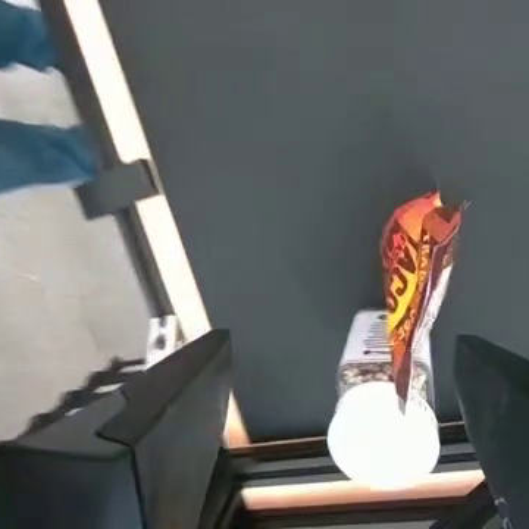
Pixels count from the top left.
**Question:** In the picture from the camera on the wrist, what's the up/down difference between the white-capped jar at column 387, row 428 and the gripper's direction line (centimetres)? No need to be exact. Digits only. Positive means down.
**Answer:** 7

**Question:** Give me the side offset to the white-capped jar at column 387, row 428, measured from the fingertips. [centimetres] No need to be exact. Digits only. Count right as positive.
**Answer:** 2

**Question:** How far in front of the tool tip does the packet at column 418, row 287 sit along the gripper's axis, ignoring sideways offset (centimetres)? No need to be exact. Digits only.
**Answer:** 8

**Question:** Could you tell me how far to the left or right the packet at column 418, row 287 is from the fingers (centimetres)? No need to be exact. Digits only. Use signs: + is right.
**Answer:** 3

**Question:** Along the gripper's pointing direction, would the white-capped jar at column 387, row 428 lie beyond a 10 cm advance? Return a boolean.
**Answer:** False

